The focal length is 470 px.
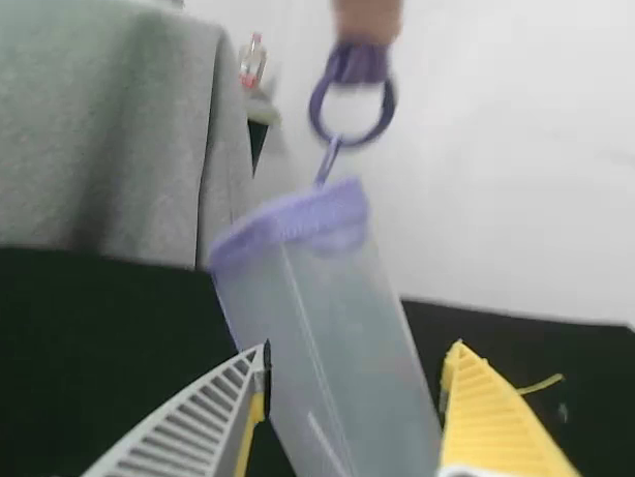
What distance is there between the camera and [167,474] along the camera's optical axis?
7.5 centimetres

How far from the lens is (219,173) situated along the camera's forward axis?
1.853 ft

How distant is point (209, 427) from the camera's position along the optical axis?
86 millimetres

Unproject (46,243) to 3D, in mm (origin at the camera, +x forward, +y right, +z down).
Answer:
(522, -304, 6)

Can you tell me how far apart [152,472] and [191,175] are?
1.656 ft

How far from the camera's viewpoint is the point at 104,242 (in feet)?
1.804

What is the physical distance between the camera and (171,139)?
537 millimetres

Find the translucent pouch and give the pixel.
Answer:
(333, 333)

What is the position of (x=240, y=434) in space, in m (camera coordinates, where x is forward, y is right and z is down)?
(0.094, -0.015, 0.039)

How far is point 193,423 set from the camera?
0.087 meters

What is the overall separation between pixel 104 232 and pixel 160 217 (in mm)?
66

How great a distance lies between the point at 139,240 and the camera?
0.555 m

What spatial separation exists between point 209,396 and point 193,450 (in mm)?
15

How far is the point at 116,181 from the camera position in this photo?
1.762 ft
